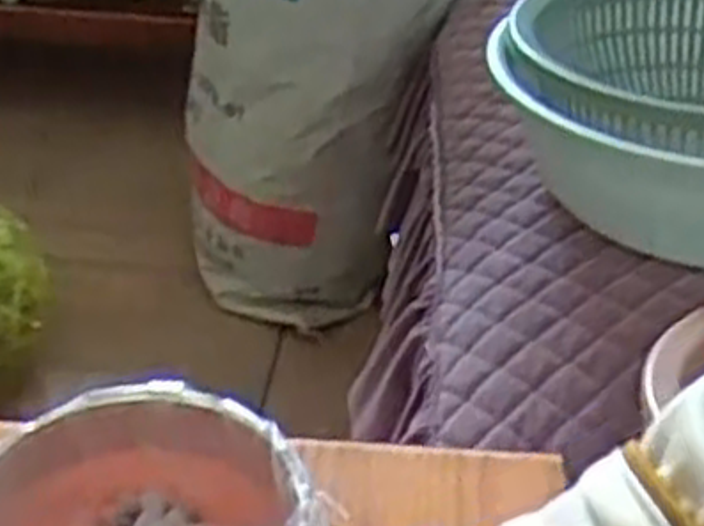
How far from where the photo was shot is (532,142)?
0.984m

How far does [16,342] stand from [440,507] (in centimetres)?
86.9

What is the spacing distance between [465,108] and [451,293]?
25.7 cm

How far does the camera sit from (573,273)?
0.827m

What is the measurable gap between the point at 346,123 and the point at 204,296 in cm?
31.1

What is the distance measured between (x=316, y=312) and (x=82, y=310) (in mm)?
273

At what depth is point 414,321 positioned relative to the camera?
86.4 centimetres

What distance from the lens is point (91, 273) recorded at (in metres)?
1.563

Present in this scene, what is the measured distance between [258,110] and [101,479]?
0.923 meters

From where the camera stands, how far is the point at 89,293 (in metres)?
1.510

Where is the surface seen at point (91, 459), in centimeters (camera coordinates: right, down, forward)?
(-9.6, 7.2, 47.2)

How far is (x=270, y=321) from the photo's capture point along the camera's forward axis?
150.0 cm

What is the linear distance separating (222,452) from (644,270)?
0.430 metres

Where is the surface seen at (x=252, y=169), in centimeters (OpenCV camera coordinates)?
(-11.2, -10.6, 141.2)

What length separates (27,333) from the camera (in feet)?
4.399

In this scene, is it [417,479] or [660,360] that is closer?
[417,479]

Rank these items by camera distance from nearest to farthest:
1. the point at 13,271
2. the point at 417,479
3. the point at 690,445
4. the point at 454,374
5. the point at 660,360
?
1. the point at 690,445
2. the point at 417,479
3. the point at 660,360
4. the point at 454,374
5. the point at 13,271

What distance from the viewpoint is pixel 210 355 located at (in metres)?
1.483

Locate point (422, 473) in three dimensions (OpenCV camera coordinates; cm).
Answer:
(3.0, 9.0, 55.1)

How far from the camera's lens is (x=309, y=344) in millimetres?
1501

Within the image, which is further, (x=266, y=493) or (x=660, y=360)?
(x=660, y=360)

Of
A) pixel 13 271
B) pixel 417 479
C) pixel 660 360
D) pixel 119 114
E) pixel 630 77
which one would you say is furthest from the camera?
pixel 119 114

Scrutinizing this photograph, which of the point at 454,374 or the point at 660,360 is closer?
the point at 660,360
